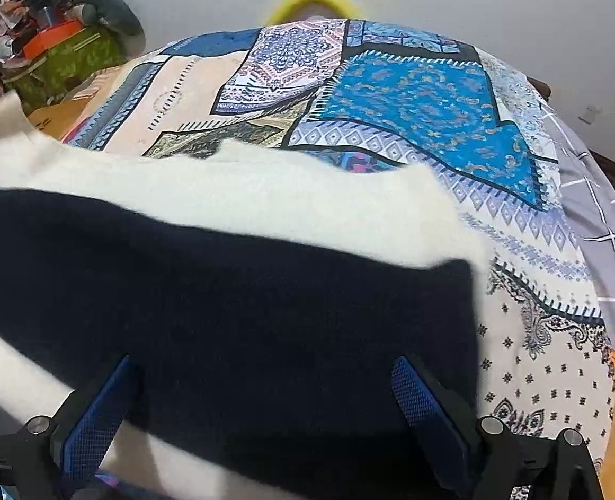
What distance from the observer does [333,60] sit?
456mm

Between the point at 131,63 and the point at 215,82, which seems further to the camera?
the point at 131,63

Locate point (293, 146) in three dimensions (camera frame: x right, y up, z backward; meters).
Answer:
(-0.010, 0.087, -0.267)

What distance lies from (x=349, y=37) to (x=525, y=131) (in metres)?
0.315

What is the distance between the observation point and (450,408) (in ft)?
0.244

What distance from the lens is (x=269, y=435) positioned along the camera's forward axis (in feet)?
0.298

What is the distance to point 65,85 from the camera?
2.764ft

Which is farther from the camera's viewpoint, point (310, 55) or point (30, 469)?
point (310, 55)

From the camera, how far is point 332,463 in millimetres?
88

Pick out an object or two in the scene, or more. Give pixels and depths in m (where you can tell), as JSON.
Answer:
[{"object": "cluttered green bag", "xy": [61, 52], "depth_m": 0.924}, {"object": "grey checked sheet", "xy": [607, 216]}, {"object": "patchwork bedspread", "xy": [406, 105], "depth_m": 0.358}]

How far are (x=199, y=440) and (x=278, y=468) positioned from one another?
27mm

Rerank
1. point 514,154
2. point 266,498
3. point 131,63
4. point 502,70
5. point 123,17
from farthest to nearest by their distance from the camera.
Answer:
point 123,17 > point 131,63 > point 502,70 > point 514,154 > point 266,498

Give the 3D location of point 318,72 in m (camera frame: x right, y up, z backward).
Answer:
(0.023, 0.267, -0.444)

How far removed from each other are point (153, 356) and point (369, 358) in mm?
75

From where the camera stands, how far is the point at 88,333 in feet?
0.331

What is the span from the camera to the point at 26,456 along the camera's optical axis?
3.7cm

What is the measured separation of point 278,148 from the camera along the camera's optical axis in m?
0.272

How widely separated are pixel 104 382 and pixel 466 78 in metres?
0.506
